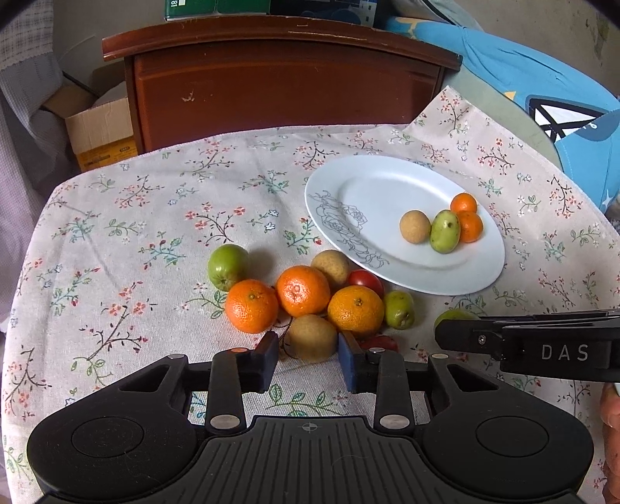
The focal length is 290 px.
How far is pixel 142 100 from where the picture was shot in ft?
0.835

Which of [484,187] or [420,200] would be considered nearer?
[420,200]

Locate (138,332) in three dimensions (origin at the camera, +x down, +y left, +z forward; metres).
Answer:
(0.042, 0.114, 0.163)

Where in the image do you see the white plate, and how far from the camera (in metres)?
[388, 186], 0.304 metres

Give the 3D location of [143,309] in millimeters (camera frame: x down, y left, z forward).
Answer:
(29, 116, 176)

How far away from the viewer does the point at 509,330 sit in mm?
101

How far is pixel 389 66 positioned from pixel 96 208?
1.359 ft

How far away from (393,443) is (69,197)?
36.8 cm

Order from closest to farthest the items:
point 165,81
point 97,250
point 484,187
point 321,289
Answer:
1. point 321,289
2. point 97,250
3. point 165,81
4. point 484,187

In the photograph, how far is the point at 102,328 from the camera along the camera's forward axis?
159 mm

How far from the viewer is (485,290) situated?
0.725 ft

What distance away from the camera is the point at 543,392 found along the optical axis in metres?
0.155

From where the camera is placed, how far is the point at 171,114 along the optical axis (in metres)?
0.283

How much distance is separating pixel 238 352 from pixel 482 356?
171 mm

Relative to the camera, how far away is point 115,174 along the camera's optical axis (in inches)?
10.75

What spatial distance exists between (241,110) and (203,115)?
4.9 cm

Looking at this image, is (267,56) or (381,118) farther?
(381,118)

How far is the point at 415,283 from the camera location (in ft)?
0.654
